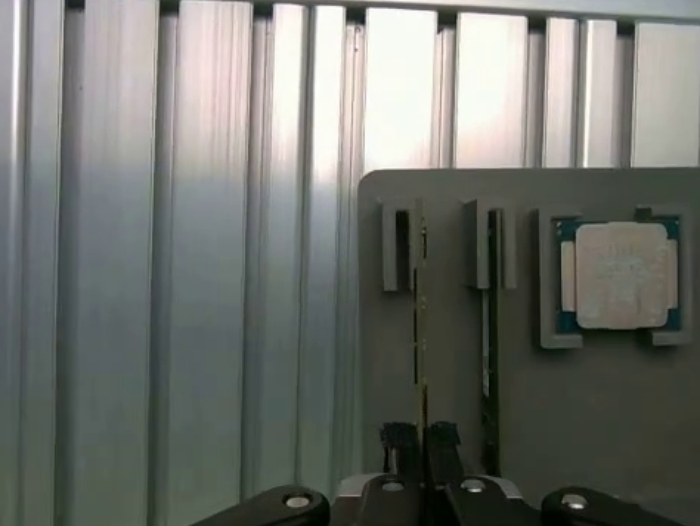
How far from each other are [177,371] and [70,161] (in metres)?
0.100

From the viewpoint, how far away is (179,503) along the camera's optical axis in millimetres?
250

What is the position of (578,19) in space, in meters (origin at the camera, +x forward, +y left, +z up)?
(0.251, -0.101, 0.108)

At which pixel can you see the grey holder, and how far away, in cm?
[589, 418], 24.1 cm

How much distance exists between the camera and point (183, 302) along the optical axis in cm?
25.0

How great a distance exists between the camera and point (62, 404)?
0.820 feet

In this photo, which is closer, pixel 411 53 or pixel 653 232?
pixel 653 232

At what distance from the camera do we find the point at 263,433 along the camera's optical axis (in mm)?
250

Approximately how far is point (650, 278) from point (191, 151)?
0.197 m

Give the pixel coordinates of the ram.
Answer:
(420, 330)

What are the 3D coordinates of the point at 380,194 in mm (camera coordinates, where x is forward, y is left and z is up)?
(243, -13, 29)

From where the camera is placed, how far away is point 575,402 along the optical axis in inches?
9.48

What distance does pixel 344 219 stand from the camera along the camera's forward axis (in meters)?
0.250

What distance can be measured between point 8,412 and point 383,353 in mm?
160

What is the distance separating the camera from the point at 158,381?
250 millimetres

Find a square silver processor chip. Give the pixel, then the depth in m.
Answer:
(619,274), 0.228 m

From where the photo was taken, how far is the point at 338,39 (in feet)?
0.821

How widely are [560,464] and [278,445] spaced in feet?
0.394

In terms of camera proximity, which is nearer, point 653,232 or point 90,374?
point 653,232
